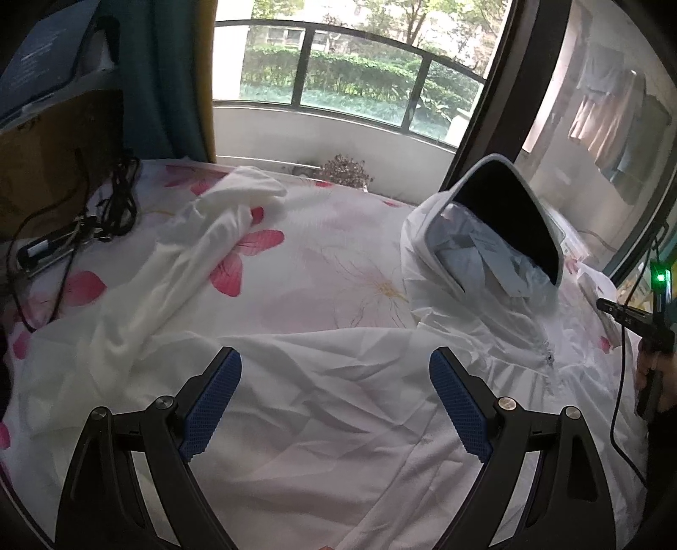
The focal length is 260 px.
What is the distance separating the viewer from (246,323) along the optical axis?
163 millimetres

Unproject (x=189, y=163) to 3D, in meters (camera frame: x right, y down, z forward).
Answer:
(-0.174, -0.138, 0.257)

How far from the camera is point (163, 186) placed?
23.0cm

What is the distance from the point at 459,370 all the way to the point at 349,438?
0.069 m

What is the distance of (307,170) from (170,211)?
1475mm

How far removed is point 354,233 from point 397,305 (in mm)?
84

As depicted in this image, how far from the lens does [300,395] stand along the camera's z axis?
5.27 inches

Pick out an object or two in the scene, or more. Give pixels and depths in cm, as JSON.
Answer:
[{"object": "white hooded jacket", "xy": [339, 423], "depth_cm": 12.3}]

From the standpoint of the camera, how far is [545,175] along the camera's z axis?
1458 millimetres

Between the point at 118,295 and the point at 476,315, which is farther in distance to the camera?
the point at 476,315

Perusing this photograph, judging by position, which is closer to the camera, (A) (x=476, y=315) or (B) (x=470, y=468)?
(B) (x=470, y=468)

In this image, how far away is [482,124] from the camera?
296 millimetres

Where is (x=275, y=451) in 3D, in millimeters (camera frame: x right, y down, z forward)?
(-30, 88, 109)

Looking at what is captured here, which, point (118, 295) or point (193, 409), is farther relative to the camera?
point (118, 295)

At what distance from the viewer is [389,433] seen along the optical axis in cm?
12.0

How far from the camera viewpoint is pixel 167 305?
149 millimetres

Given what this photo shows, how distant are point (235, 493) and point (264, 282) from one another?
0.142m

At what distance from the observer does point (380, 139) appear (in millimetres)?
1476
